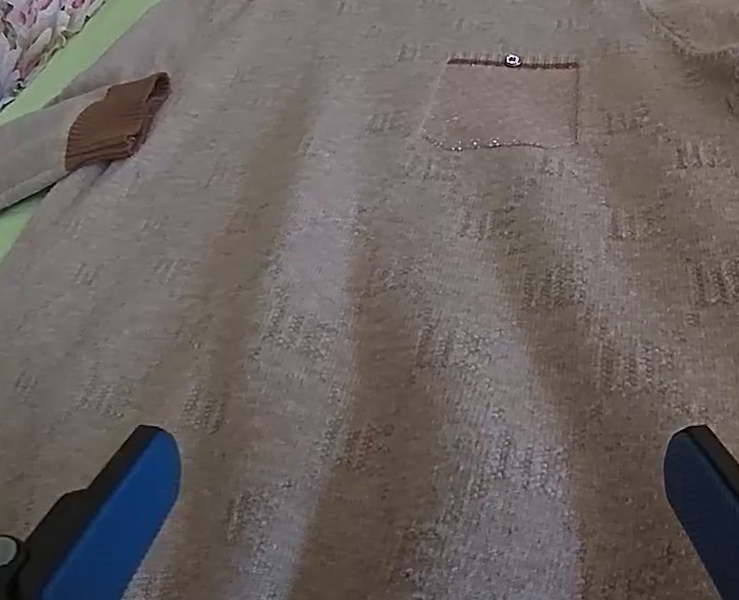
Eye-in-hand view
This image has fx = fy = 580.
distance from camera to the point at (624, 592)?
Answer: 4.8 inches from the camera.
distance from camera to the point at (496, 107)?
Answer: 11.1 inches from the camera.
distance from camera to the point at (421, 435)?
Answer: 6.8 inches from the camera.
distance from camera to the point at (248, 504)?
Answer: 6.7 inches from the camera.
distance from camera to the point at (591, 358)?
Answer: 6.8 inches from the camera.
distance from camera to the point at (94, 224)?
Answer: 12.7 inches from the camera.
